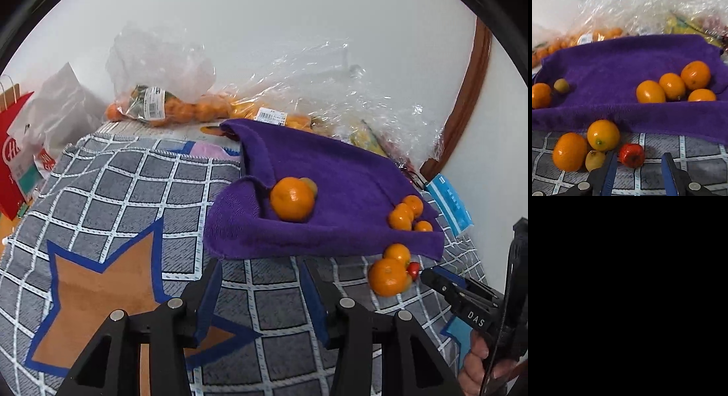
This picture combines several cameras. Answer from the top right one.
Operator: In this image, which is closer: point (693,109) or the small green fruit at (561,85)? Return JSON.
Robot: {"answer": "point (693,109)"}
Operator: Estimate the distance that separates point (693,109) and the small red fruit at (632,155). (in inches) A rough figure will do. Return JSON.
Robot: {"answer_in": 3}
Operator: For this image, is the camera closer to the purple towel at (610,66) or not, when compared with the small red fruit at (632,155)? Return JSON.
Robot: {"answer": false}
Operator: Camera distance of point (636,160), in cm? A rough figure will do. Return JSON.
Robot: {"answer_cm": 13}
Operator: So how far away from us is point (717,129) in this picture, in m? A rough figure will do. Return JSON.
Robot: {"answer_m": 0.14}
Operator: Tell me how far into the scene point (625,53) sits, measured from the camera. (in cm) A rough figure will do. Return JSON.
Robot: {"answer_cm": 31}
